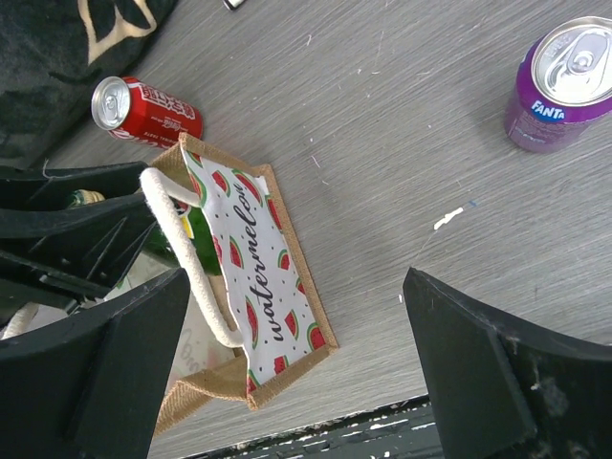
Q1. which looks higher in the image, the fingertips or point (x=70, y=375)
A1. In the image, the fingertips appear higher than point (x=70, y=375).

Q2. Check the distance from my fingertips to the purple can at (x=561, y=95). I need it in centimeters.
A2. 20.8 cm.

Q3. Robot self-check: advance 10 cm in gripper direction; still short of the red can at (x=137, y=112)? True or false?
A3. True

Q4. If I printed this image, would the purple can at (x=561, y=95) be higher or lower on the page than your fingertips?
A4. In the image, the purple can at (x=561, y=95) appears higher than the fingertips.

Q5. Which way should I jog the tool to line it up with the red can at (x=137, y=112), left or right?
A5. Left, as far as I can tell.

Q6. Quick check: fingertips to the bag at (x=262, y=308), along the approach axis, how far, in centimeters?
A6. 8.3 cm forward.

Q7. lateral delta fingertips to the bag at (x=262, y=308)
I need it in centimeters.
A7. 3.2 cm left to line up with the bag at (x=262, y=308).

